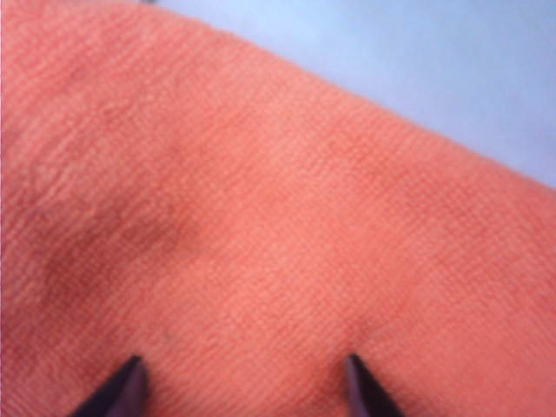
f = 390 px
how far away is the cloth @ (260, 218) from the camera in this shot
(Unit: inches) Number only.
Answer:
4.1
Report the point-to-point distance between the point at (155, 403) and the point at (34, 97). (Unit: inches) Number only.
Answer:
3.2
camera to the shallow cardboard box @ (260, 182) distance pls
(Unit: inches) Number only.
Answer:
not in the image
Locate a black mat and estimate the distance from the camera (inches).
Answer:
no black mat visible
